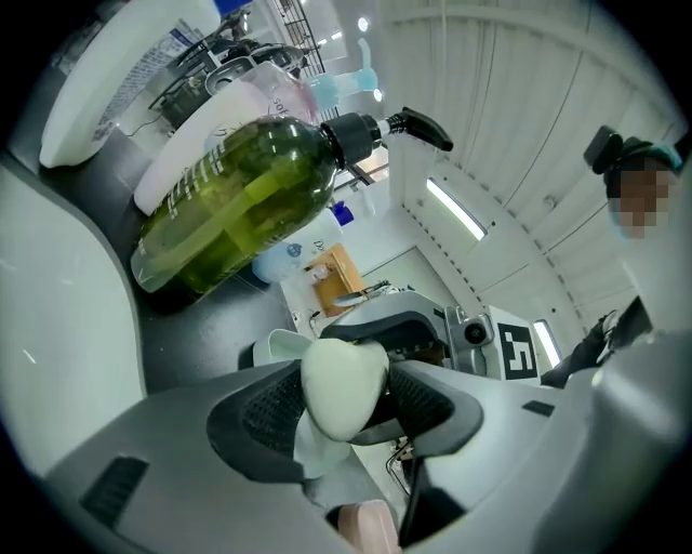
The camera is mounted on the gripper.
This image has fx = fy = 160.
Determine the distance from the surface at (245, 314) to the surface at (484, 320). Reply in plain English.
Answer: distance from the surface at (245, 314) to the surface at (484, 320) is roughly 0.23 meters
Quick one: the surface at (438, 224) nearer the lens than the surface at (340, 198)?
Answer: Yes
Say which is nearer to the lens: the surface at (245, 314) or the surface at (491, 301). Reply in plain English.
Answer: Between the surface at (245, 314) and the surface at (491, 301), the one that comes first in depth is the surface at (245, 314).
